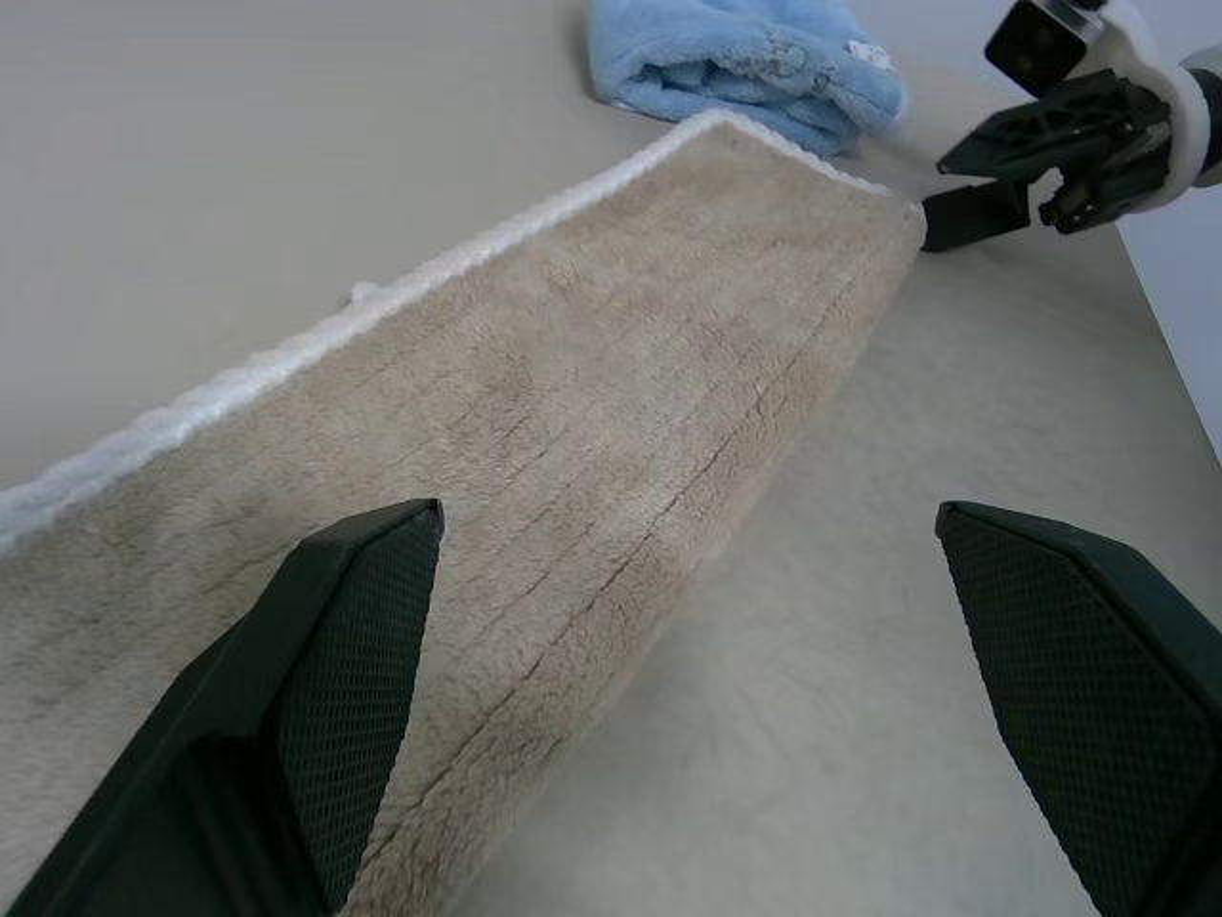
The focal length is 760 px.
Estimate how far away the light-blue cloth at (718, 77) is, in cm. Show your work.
Physical size ≈ 14.1 cm
Edges: (594, 77), (898, 77)
Size in pixels = 898 - 594 = 304 px
Distance = focal length × physical size / size in pixels = 760 × 14.1 / 304 = 35.2 cm
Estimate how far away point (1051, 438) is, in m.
0.262
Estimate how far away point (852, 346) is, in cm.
25.6
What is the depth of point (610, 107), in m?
0.331
